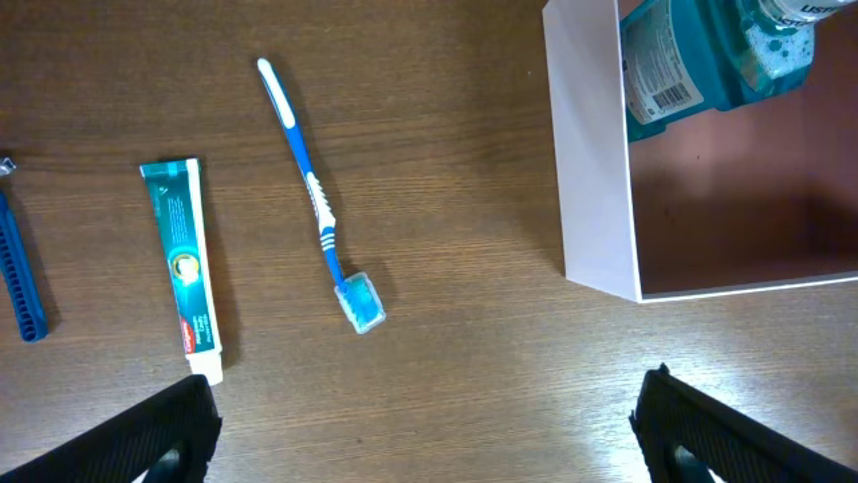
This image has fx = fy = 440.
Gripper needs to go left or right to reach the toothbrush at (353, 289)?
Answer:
left
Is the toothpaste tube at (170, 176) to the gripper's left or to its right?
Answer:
left
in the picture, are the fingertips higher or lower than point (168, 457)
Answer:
higher
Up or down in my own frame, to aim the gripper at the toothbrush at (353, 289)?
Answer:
down
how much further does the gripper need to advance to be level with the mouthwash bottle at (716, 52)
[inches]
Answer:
5.4 in
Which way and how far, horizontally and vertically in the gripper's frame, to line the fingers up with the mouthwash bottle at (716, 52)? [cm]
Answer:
right 12.8 cm / up 6.4 cm
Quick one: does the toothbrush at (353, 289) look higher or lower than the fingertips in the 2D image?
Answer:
higher
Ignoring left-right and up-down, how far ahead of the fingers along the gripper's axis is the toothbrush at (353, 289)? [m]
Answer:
0.176 m
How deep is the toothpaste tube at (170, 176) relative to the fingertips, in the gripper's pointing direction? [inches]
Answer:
7.7 in
